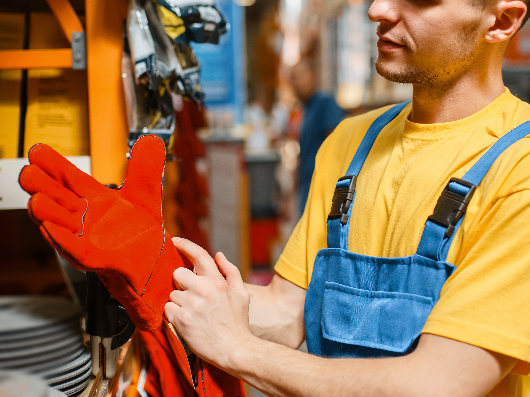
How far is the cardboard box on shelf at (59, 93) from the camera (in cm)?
183.3
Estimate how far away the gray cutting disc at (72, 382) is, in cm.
135.4
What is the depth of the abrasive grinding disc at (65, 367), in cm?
133.4
